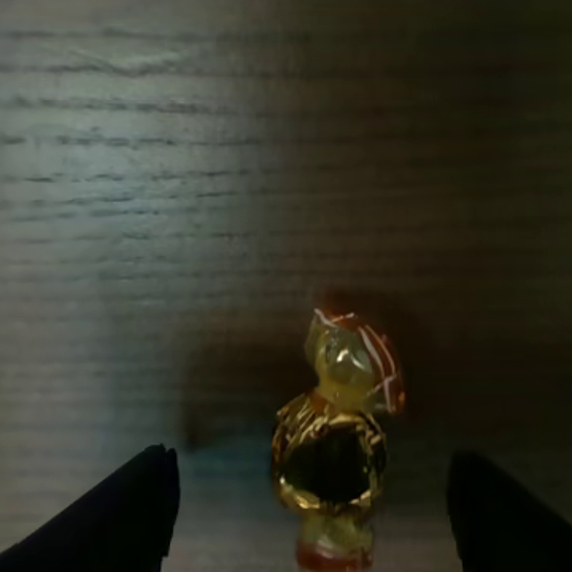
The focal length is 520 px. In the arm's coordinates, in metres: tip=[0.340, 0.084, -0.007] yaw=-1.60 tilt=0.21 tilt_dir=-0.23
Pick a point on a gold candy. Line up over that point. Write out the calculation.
Gold candy: at (331, 453)
Where the gripper would land: (321, 450)
Error right in the image ≈ 0.001 m
Error up in the image ≈ 0.007 m
Image right, in the arm's axes = (cos(yaw), sin(yaw)) = (cos(-1.60), sin(-1.60)) = (-0.029, -1.000)
Image up, in the arm's axes = (-sin(yaw), cos(yaw)) = (1.000, -0.029)
Move = error right × image right + error up × image up = 0.001 × (-0.029, -1.000) + 0.007 × (1.000, -0.029) = (0.007, -0.001) m
New position = tip + move = (0.340, 0.084) + (0.007, -0.001) = (0.347, 0.083) m
Distance to move = √(0.007² + (-0.001)²) = 0.007 m
Already lined up (within 0.02 m)? 0.007 < 0.02, so yes
